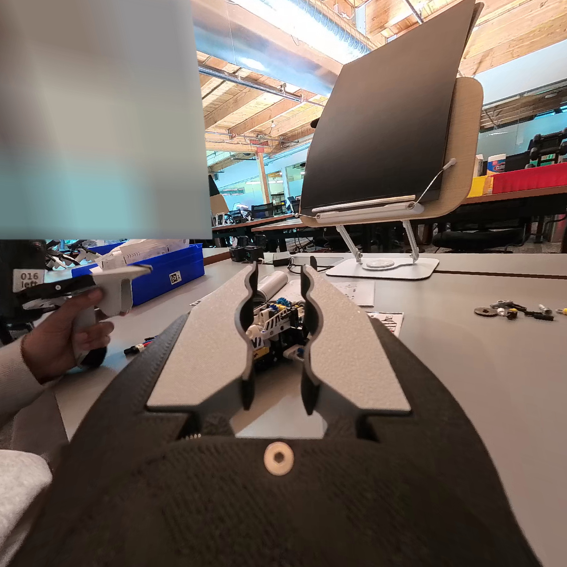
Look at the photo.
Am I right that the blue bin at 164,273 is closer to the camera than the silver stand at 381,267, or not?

no

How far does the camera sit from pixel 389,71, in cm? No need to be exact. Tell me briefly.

Depth: 53 centimetres.

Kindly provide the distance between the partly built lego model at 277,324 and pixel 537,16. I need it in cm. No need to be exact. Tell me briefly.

Approximately 703 centimetres.

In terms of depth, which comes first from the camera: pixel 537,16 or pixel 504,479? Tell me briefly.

Looks like pixel 504,479.

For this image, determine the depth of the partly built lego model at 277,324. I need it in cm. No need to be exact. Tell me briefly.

It's roughly 27 centimetres from the lens.

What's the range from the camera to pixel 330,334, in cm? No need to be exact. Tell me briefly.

9 centimetres, roughly.

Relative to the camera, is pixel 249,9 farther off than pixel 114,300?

yes

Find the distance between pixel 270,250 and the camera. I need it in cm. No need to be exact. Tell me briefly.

Around 305 centimetres.

